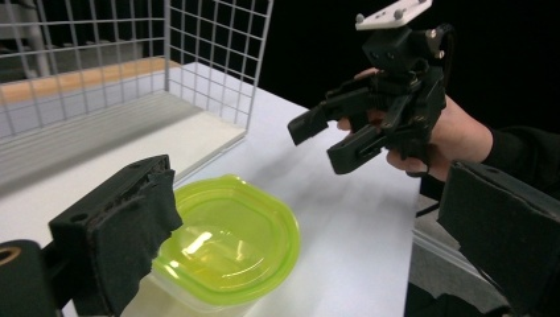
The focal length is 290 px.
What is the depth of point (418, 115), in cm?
22.1
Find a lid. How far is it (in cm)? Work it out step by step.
Position in the image: (225, 248)
Opposite edges: (196, 298), (257, 188)
Size in pixels = sqrt((257 - 196)^2 + (298 - 188)^2) = 126 px
Real size ≈ 9.1 cm
Distance = focal length * real size / size in pixels = 290 * 9.1 / 126 = 20.9 cm
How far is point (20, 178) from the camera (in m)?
0.25
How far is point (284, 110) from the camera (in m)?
0.54
